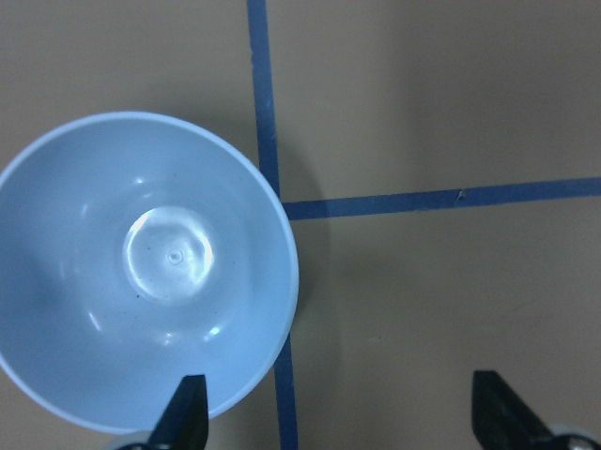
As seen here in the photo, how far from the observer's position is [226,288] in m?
0.222

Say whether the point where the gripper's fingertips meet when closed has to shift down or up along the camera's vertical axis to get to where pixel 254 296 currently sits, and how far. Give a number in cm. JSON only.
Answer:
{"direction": "up", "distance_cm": 2.3}

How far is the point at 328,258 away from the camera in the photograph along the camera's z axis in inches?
9.15

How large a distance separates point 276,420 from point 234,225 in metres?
0.111

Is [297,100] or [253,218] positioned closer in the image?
[253,218]

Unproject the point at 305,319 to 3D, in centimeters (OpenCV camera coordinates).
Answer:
(0.1, 5.0, 23.5)

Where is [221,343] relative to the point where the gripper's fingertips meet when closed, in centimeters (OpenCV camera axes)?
(-5.3, 0.1, 5.6)

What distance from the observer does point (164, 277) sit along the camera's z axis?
22.4cm

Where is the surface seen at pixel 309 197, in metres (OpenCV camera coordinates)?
(0.003, -0.016, 0.230)

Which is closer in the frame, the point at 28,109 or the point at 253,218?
the point at 253,218

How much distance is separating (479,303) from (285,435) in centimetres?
12.8

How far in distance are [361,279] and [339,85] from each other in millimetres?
103

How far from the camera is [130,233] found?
22.2 centimetres

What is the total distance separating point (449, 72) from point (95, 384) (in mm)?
232

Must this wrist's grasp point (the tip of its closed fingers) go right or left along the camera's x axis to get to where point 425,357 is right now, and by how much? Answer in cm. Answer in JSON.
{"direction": "right", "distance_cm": 5.4}

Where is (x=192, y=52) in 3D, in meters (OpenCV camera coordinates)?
(-0.057, -0.090, 0.225)

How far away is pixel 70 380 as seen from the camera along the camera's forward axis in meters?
0.198

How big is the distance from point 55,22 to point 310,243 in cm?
17.4

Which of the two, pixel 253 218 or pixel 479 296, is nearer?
pixel 253 218

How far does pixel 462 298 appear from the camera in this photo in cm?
23.4

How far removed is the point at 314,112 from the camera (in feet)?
0.745

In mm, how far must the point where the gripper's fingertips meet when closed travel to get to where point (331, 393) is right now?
84

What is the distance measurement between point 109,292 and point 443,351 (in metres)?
0.178

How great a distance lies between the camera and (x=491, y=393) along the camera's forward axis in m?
0.130

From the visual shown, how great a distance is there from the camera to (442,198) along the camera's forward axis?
0.230 metres
